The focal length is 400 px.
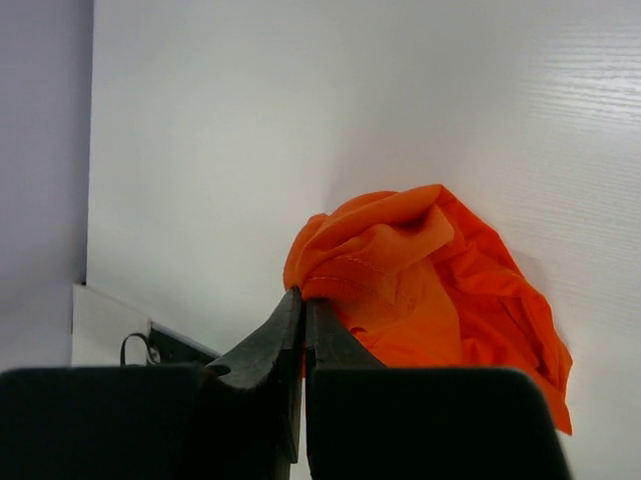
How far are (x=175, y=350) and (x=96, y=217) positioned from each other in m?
0.240

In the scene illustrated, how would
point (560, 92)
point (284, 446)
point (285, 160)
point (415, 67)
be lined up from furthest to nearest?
point (285, 160) → point (415, 67) → point (560, 92) → point (284, 446)

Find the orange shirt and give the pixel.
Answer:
[420, 285]

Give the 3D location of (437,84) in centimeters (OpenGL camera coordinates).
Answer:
(10.8, 14.9, -36.9)

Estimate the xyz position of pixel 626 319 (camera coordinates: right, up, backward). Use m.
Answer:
(0.255, -0.064, -0.328)

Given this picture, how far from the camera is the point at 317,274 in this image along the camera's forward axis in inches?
5.42

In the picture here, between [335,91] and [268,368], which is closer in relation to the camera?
[268,368]

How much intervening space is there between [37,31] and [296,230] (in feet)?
1.442

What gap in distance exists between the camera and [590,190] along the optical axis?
12.93 inches

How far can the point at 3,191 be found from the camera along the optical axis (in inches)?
20.94

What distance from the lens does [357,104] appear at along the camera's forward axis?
404 millimetres

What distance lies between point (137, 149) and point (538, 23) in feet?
1.613

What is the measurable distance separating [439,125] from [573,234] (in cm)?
15.2

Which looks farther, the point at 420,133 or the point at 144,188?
the point at 144,188

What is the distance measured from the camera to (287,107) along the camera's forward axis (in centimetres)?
43.8

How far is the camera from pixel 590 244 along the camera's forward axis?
13.11 inches

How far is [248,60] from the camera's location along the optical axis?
45.2cm

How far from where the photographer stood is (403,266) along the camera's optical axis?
0.503 ft
